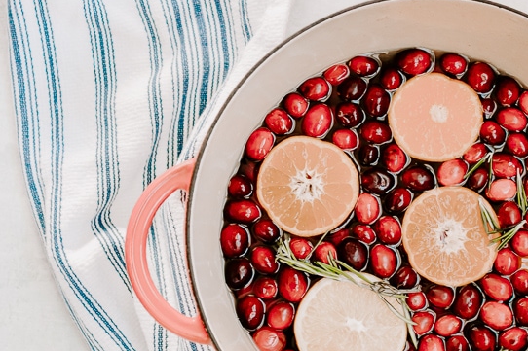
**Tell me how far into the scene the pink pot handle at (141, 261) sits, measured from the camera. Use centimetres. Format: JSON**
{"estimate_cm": 63.0}

